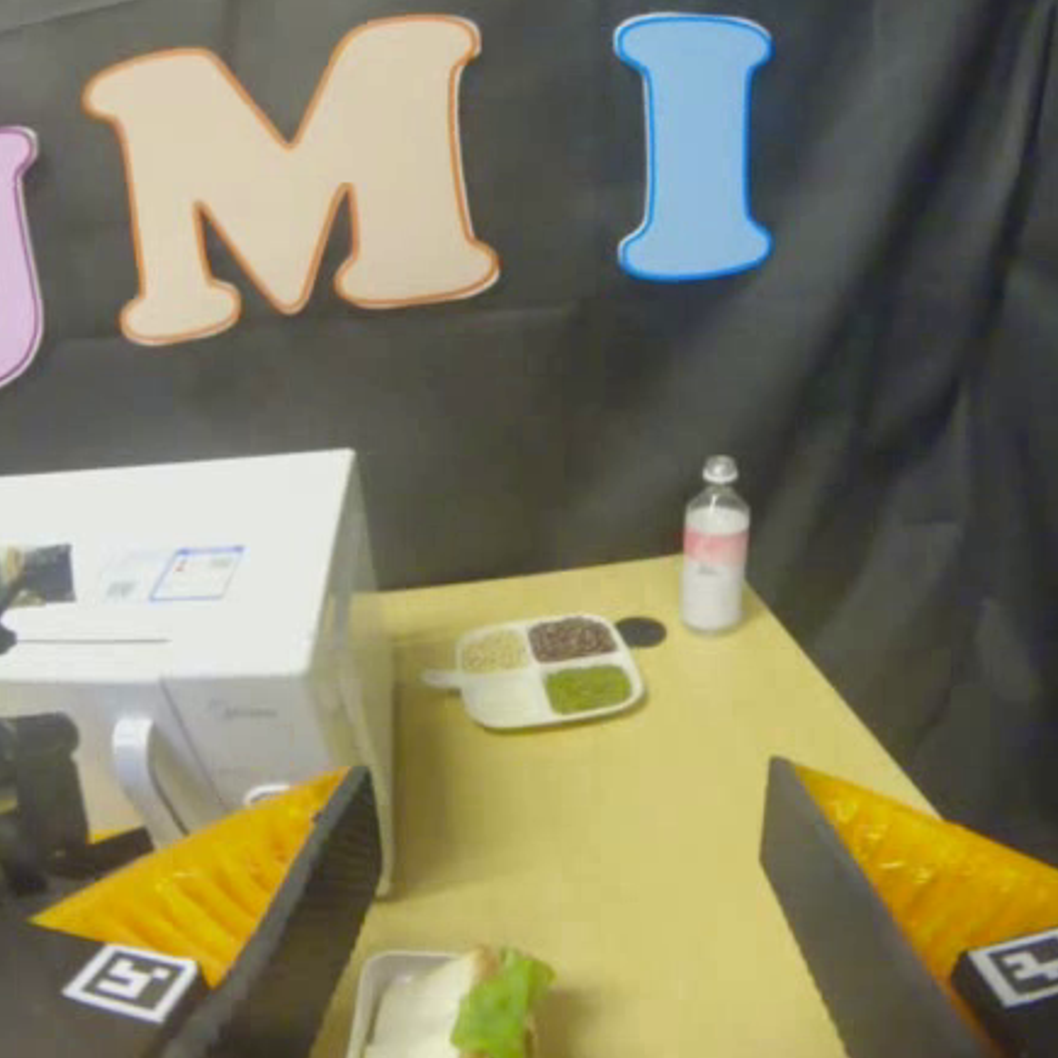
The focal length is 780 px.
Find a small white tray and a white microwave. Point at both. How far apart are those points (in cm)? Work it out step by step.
Small white tray: pixel (502, 694), depth ≈ 64.4 cm
White microwave: pixel (210, 657), depth ≈ 34.4 cm
Offset across the image ≈ 17.2 cm
Depth offset = 64.4 - 34.4 = 30.0 cm
Total distance = √(offset across the image² + depth offset²) = √(17.2² + 30.0²) = 34.6 cm
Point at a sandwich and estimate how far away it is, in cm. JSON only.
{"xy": [480, 1022], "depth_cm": 26.1}
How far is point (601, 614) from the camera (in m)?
0.777
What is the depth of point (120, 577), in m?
0.409
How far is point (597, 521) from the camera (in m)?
0.848
